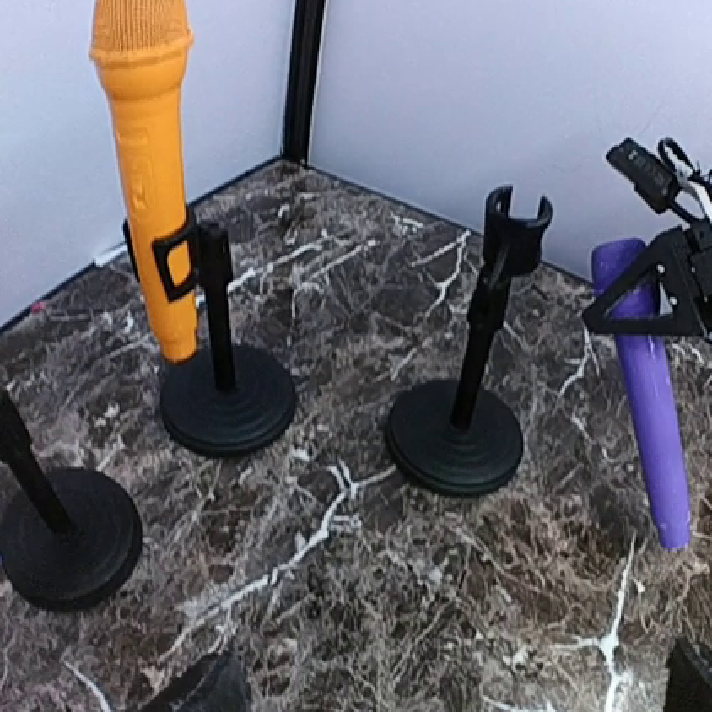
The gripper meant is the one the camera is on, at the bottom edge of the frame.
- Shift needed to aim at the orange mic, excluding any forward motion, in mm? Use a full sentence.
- To face the orange mic head-on, the hand should translate 130 mm left and 140 mm up.
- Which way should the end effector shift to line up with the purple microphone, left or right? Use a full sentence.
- Relative to the end effector, the purple microphone falls on the right.
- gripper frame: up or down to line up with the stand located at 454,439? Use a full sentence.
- In gripper coordinates, pointing straight at the stand located at 454,439 requires the gripper to move down.
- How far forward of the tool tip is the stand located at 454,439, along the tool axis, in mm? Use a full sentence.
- For the fingertips to be even with the stand located at 454,439, the arm must advance 326 mm.
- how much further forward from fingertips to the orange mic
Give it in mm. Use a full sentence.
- The approach-axis offset between the TCP and the orange mic is 172 mm.
